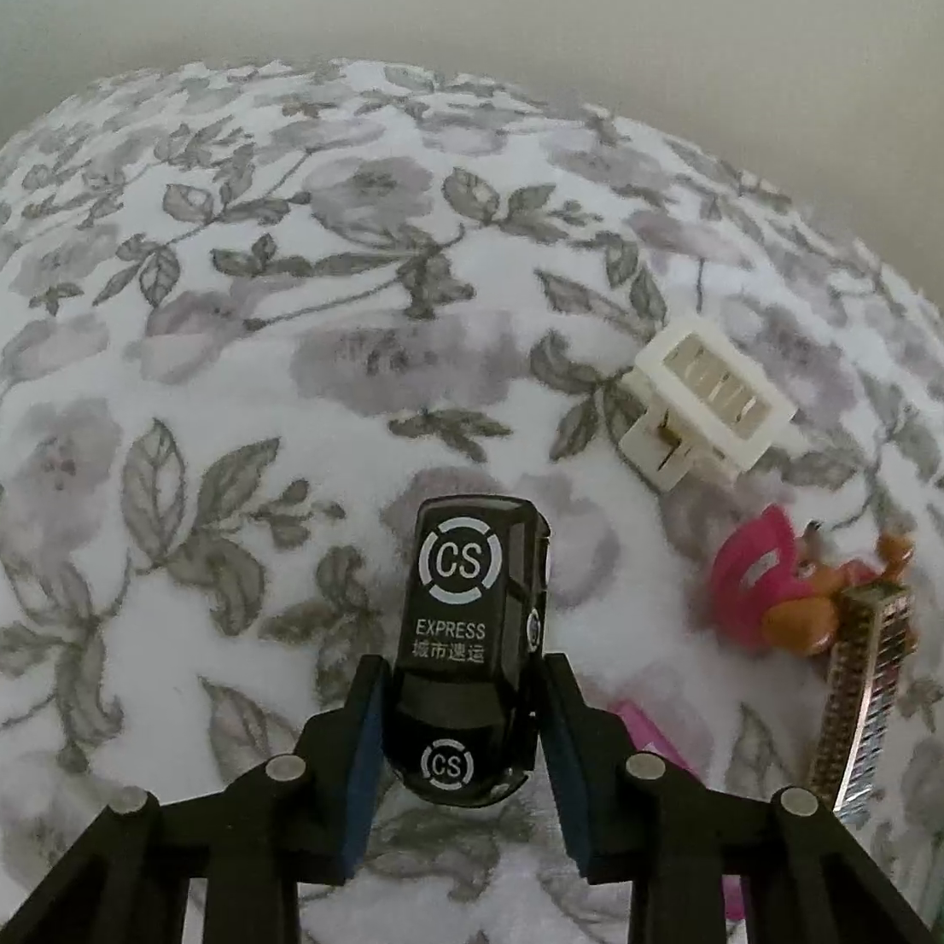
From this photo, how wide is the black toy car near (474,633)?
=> 3.1cm
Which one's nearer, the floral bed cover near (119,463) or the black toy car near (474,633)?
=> the black toy car
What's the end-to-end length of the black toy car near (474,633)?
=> 7.0cm
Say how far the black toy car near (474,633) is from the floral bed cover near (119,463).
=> 13.3cm
